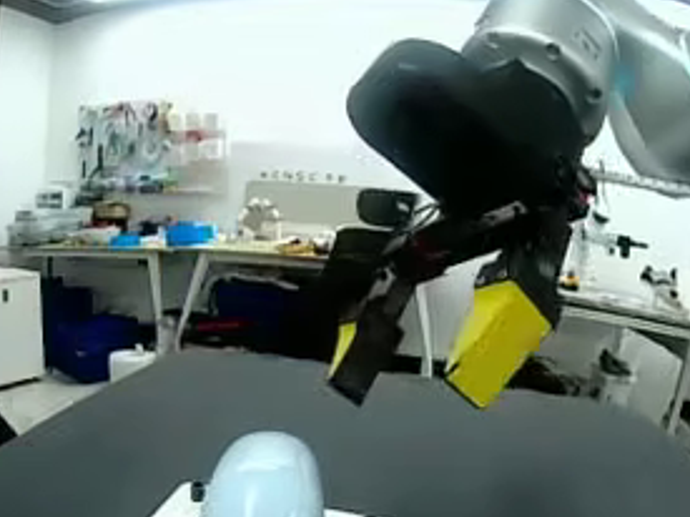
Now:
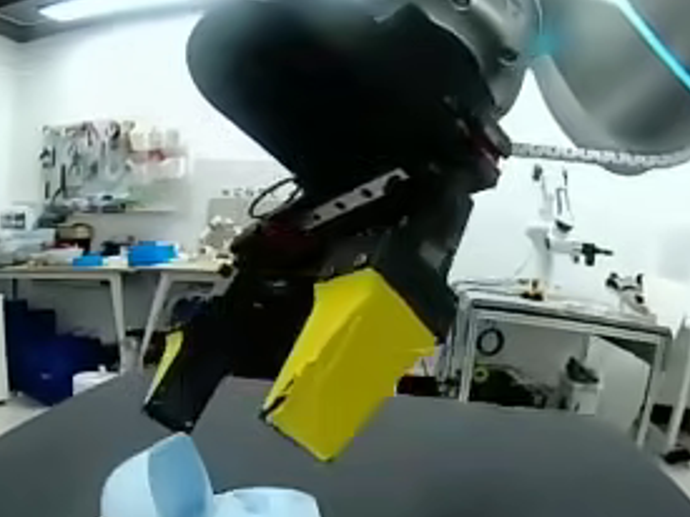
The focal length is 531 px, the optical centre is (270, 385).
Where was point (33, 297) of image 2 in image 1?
[70, 275]
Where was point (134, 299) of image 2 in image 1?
[171, 279]
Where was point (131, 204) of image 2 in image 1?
[169, 185]
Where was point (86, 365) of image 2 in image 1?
[123, 343]
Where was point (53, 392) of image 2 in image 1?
[89, 370]
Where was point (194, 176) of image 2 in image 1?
[231, 158]
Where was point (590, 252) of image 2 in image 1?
[626, 244]
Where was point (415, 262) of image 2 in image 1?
[537, 276]
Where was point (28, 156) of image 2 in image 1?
[65, 136]
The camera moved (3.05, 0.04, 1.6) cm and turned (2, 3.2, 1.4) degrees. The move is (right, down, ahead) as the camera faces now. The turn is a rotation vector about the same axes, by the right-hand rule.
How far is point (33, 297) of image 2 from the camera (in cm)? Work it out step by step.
In image 1: (70, 275)
Lens distortion: too large to triangulate
Depth ≈ 328.8 cm
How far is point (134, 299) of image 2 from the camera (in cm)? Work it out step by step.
In image 1: (171, 279)
Lens distortion: small
With the camera's turn undone = (171, 279) rotated by (-2, -3.2, -1.4) degrees = (138, 300)
Disparity in x = 138 − 134 = 4 px, too small to triangulate
Depth ≈ 309.1 cm
